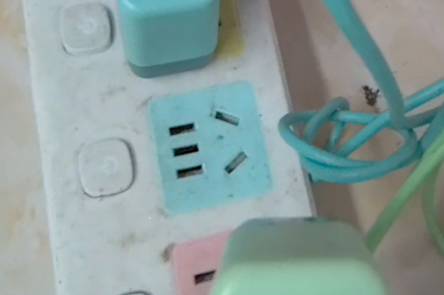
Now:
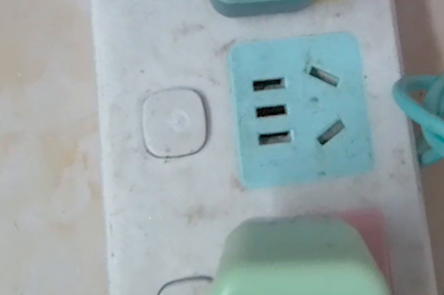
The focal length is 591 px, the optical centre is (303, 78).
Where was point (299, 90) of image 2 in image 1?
[207, 131]
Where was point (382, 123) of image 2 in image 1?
[277, 150]
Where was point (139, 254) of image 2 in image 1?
[82, 278]
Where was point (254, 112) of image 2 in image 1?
[172, 153]
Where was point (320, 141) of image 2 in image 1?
[227, 170]
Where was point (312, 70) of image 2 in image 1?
[217, 114]
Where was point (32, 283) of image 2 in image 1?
out of view
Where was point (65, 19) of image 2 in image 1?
[9, 96]
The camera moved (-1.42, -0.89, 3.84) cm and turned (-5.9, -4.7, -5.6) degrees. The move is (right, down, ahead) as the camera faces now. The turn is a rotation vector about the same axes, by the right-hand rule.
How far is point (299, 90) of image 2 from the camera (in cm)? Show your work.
Same point in image 1: (207, 131)
Lens distortion: small
Without the rotation = (207, 131) rotated by (5.9, 4.7, 5.6) degrees = (255, 63)
Shift in x = 255 - 299 = -44 px
Pixels from centre = 255 - 303 = -48 px
Depth = (focal length · move right - pixels from centre · move ahead) / shift = (591 · (-1.42) - (-48) · 3.84) / (-44) = (-839.22 - (-184.32)) / (-44) = -654.9 / (-44) = 14.9 cm
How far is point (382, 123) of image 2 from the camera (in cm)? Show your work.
Same point in image 1: (277, 150)
Lens distortion: small, but non-square pixels can throw off triangulation
Depth ≈ 15.0 cm
